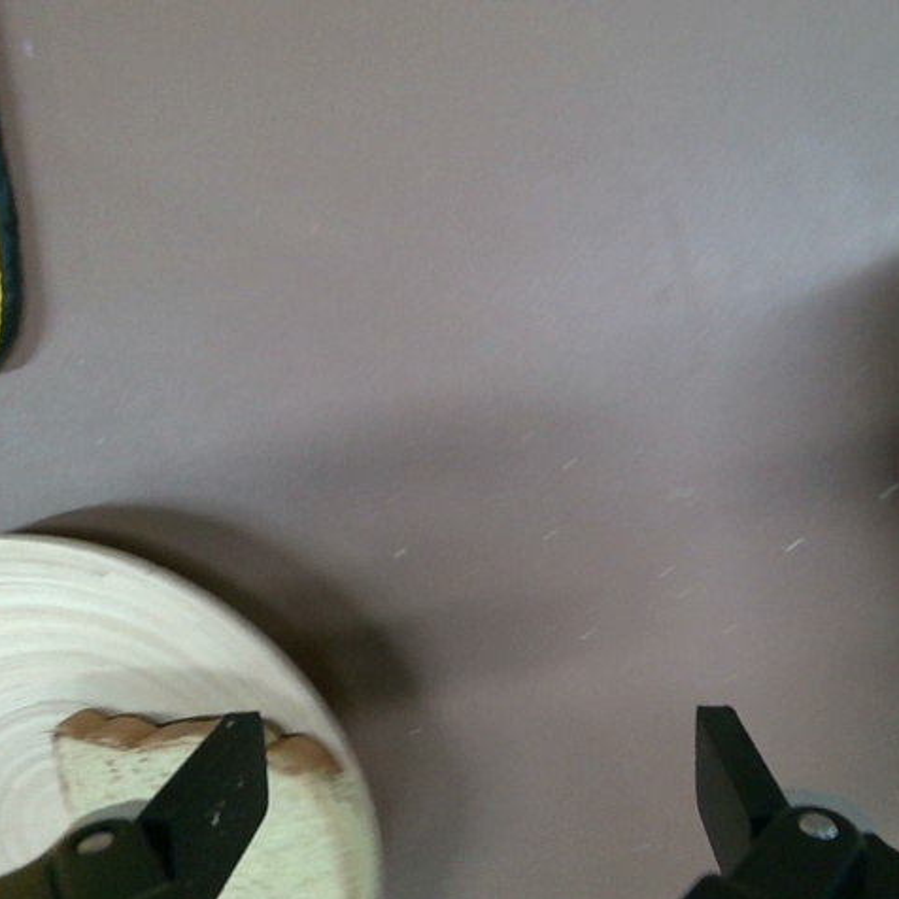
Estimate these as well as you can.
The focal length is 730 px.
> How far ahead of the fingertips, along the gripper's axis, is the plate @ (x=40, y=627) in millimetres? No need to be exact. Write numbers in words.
one hundred sixty millimetres
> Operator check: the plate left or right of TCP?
left
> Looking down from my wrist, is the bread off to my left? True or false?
true
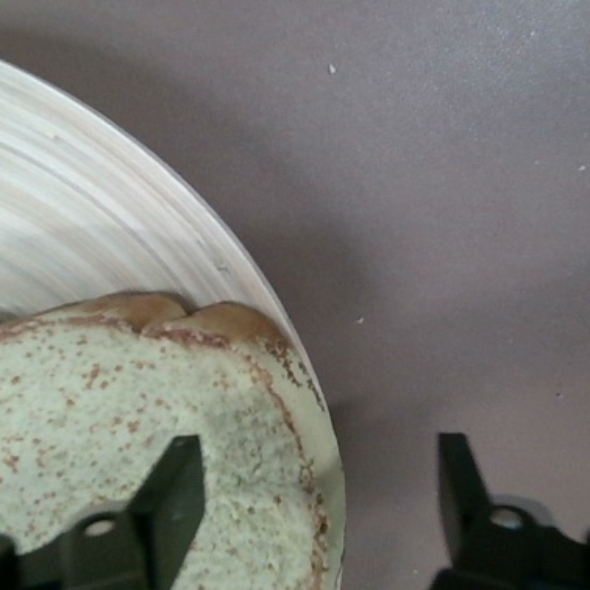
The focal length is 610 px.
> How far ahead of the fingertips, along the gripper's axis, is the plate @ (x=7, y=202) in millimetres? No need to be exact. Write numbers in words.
twenty-four millimetres
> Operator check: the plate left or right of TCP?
left
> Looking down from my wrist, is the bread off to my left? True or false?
true
